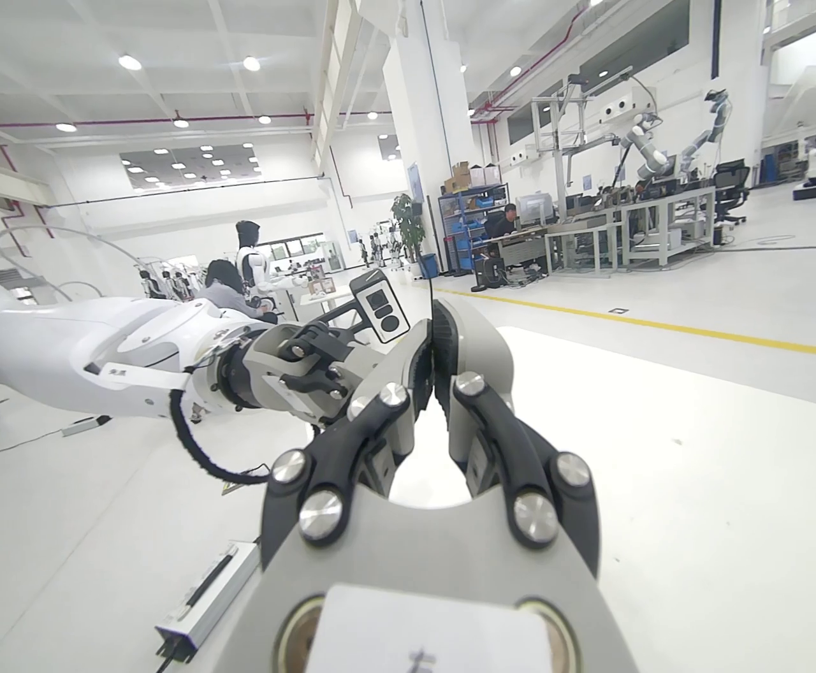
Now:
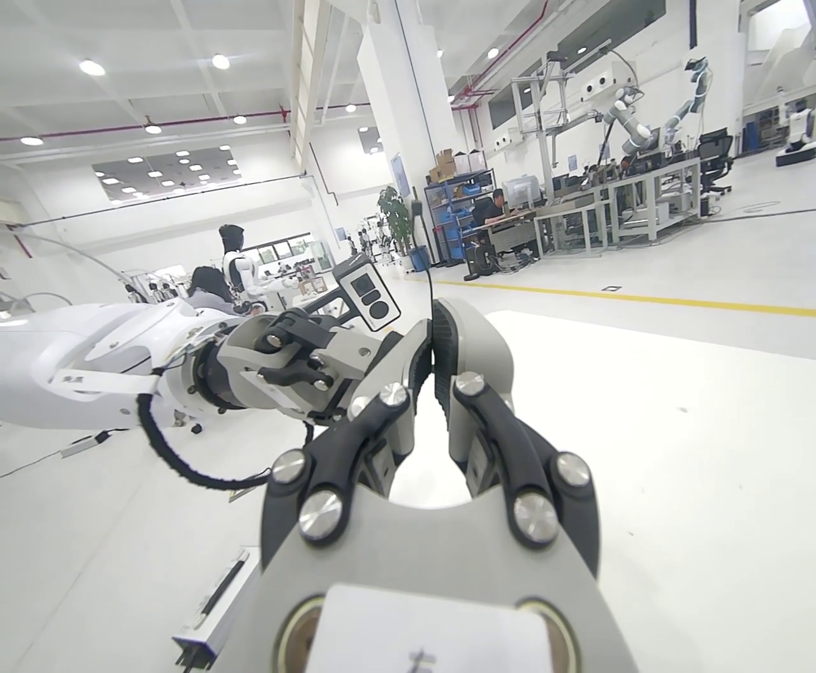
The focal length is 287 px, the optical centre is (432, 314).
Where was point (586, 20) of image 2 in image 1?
[609, 45]
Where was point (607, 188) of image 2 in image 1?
[620, 211]
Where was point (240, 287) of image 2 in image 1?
[250, 281]
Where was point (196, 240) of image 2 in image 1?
[212, 232]
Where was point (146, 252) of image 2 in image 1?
[163, 241]
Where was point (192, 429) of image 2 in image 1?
[192, 419]
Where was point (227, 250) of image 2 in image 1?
[242, 245]
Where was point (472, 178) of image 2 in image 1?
[486, 191]
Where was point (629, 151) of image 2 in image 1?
[644, 176]
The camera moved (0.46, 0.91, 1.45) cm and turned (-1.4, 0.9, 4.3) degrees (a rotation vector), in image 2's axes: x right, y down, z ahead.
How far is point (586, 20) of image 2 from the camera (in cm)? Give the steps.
Match in image 1: (609, 45)
Lens distortion: small
Without the rotation = (609, 45) rotated by (1.4, -0.9, -4.3) degrees = (586, 21)
Parallax in y = 21 − 20 = 1 px, too small to triangulate
Depth ≈ 494.1 cm
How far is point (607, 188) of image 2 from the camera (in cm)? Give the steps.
Match in image 1: (620, 211)
Lens distortion: small
Without the rotation = (620, 211) rotated by (1.4, -0.9, -4.3) degrees = (607, 190)
Parallax in y = 190 − 188 = 2 px, too small to triangulate
Depth ≈ 315.3 cm
